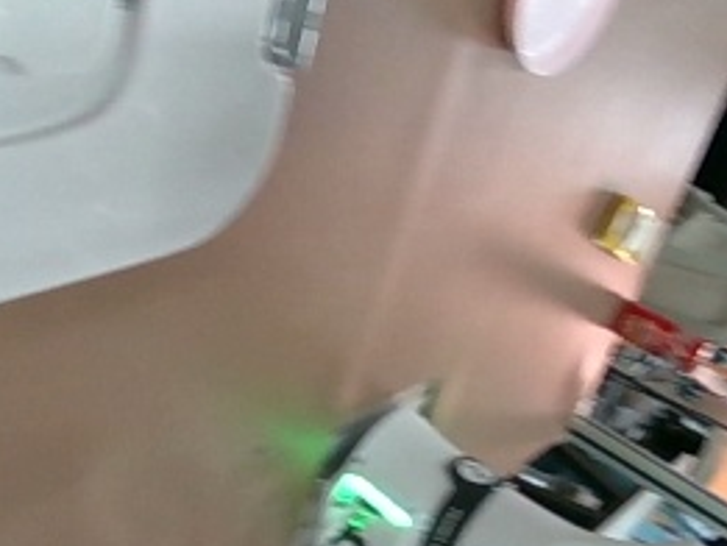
What is the depth value of the point at (569, 82)? Report lengths in cm. Say it as you would aloud.
one hundred thirteen centimetres
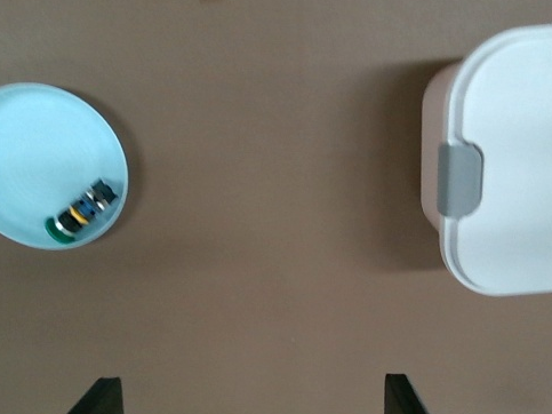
What is the depth value of the point at (48, 128)? Report lengths in cm. Say it as you would aloud.
fifty centimetres
